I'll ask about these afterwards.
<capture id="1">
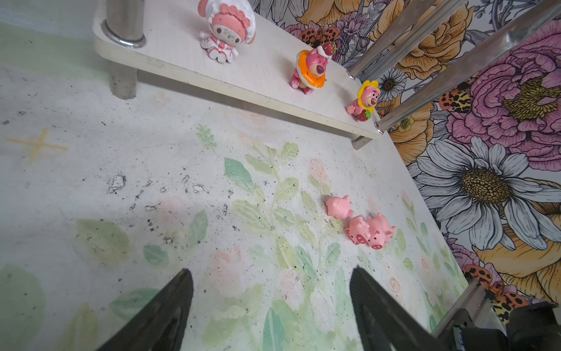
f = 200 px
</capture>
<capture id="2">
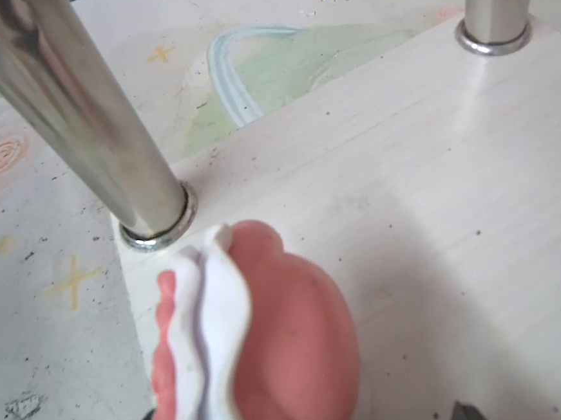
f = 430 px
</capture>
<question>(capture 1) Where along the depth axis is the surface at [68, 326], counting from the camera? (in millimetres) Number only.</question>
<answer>126</answer>
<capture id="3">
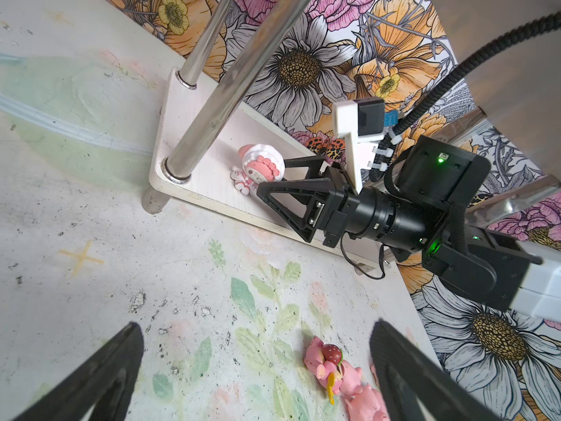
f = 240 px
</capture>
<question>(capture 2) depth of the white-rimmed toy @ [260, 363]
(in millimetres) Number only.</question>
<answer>73</answer>
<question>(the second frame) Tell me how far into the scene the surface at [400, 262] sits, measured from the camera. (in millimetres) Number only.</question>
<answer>137</answer>
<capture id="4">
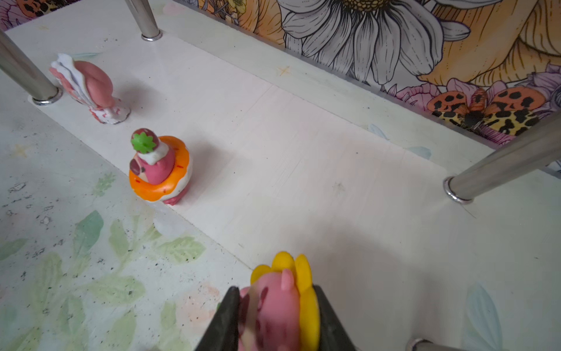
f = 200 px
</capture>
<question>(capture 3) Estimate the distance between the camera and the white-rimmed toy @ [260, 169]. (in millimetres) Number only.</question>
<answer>261</answer>
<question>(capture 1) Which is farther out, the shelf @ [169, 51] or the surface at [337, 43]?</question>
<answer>surface at [337, 43]</answer>
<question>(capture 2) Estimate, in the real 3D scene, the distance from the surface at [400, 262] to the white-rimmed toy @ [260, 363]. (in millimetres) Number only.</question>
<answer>77</answer>
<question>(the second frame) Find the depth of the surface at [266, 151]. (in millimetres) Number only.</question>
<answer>176</answer>
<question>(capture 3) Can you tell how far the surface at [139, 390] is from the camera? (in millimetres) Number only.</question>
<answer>181</answer>
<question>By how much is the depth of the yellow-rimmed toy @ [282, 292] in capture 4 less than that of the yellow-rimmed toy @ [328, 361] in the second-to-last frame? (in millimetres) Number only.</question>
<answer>220</answer>
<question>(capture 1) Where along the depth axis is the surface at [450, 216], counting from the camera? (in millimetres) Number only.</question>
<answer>617</answer>
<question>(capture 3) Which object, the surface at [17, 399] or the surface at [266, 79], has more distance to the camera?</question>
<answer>surface at [266, 79]</answer>
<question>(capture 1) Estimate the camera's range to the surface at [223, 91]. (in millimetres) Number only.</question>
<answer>225</answer>
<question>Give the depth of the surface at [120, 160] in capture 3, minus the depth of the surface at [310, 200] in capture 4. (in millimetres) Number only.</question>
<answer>60</answer>
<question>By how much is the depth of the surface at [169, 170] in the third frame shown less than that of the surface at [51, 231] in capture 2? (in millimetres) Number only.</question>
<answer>59</answer>
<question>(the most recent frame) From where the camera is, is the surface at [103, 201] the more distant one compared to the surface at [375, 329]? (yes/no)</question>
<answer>Yes</answer>
